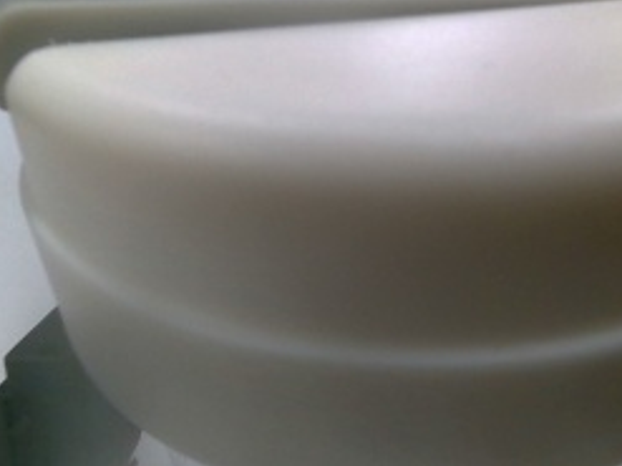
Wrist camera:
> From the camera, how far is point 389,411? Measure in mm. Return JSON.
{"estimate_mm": 51}
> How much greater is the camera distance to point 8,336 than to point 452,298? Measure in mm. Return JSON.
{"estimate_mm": 164}
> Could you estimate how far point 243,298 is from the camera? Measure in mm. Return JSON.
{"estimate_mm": 49}
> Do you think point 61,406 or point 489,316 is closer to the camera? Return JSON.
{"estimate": "point 489,316"}
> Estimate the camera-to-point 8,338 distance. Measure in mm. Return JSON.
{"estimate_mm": 211}
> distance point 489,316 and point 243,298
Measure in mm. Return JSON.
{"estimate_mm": 22}
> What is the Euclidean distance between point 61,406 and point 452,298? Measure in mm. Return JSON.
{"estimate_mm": 52}
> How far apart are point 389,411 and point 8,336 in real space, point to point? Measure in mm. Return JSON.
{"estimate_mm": 205}
